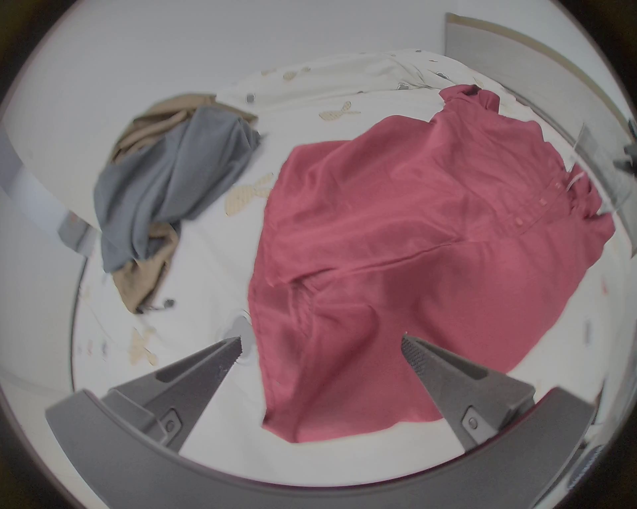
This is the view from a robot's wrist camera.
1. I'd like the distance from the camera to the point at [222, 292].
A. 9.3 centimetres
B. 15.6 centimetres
B.
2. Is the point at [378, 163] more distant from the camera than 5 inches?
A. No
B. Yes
B.
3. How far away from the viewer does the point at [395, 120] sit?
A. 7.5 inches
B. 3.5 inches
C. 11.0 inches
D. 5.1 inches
A.
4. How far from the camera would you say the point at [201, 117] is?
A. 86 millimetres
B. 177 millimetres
B.
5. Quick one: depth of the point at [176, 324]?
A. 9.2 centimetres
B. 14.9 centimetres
B.
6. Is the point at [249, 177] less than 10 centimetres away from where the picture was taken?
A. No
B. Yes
A.
